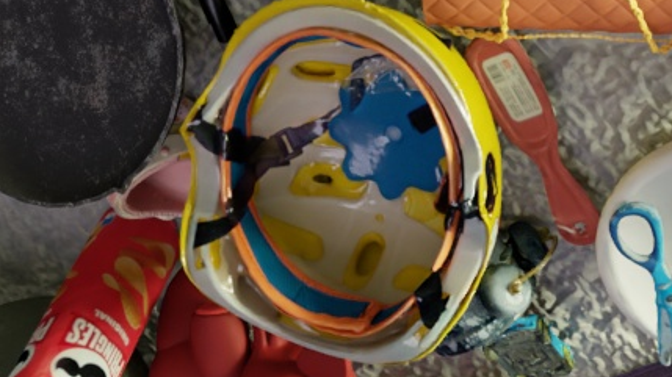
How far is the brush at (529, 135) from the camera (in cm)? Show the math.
Edge pixels: (489, 41), (587, 245)
Real size parallel to the image plane ≈ 14.9 cm
Size in pixels = √((587 - 489)² + (245 - 41)²) = 226 px
Focal length ≈ 1440 px
Depth = focal length · real size / size in pixels = 1440 · 14.9 / 226 = 94.9 cm
